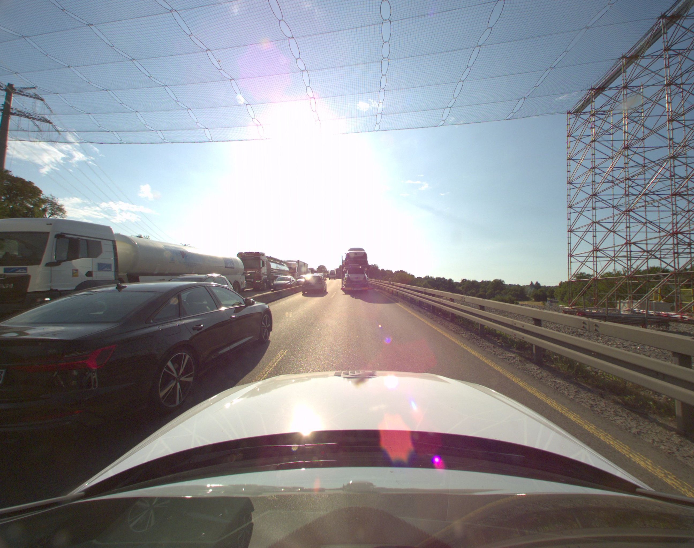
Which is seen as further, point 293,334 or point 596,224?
point 596,224

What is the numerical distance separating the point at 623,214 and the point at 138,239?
26665 mm

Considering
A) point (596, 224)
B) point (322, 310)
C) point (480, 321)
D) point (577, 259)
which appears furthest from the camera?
point (577, 259)

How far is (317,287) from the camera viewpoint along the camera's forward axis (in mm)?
19917

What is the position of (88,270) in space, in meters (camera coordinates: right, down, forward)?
(-8.48, -0.07, 8.35)

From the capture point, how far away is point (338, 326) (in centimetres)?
777

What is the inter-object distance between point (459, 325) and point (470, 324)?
34cm

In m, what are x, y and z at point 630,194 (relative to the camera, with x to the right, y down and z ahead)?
(19.65, -5.46, 18.33)

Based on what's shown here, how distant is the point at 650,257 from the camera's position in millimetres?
17750

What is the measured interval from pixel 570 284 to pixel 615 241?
484 cm

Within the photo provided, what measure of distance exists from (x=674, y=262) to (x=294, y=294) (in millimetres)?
22184

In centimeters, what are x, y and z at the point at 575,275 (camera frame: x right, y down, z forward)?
(1741, 24, 2018)

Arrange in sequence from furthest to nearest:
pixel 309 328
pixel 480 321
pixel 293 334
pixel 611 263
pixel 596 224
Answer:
pixel 596 224, pixel 611 263, pixel 309 328, pixel 293 334, pixel 480 321

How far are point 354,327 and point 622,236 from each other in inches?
864

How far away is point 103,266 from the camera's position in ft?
28.9

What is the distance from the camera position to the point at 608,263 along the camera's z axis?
17053mm

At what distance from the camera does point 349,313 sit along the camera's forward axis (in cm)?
1044

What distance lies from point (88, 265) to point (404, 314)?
10705mm

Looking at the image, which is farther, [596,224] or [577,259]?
[577,259]

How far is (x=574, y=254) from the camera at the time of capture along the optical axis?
20.6 meters

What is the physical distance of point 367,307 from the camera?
12096 mm

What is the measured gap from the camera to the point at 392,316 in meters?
9.27

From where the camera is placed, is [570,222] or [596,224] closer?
[596,224]
